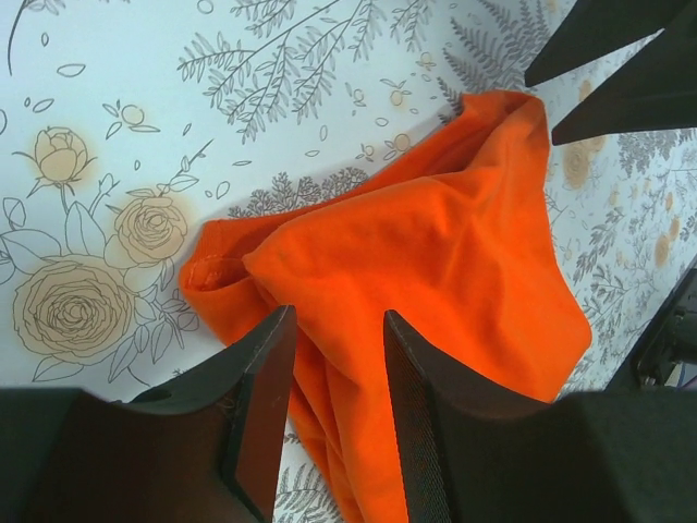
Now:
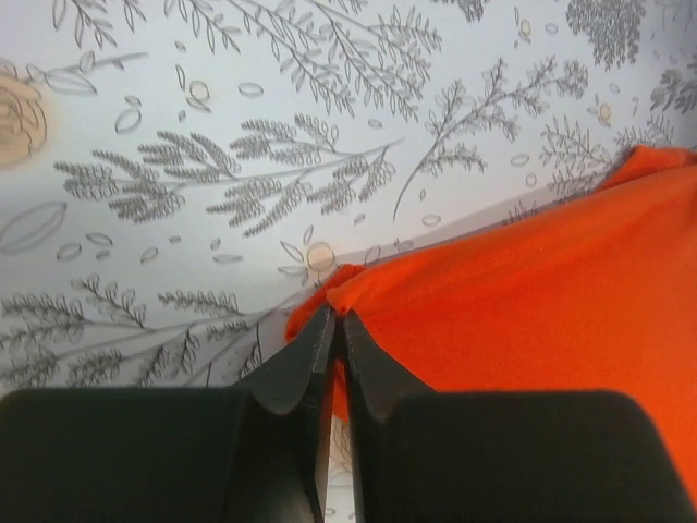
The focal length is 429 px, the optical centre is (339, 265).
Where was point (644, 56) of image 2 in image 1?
out of view
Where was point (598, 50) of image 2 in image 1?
out of view
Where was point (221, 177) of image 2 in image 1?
out of view
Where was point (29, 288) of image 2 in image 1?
out of view
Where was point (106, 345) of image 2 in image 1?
out of view
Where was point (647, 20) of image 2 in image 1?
out of view
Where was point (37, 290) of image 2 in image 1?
out of view
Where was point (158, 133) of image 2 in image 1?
out of view
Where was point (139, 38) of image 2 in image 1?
out of view
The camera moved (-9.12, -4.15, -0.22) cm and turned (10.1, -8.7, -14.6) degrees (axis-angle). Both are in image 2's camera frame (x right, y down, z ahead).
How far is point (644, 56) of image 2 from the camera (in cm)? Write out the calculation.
In image 1: out of view, so can't triangulate
Depth ≈ 22.3 cm
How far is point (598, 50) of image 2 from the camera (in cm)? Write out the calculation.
In image 1: out of view, so can't triangulate
Depth ≈ 20.8 cm
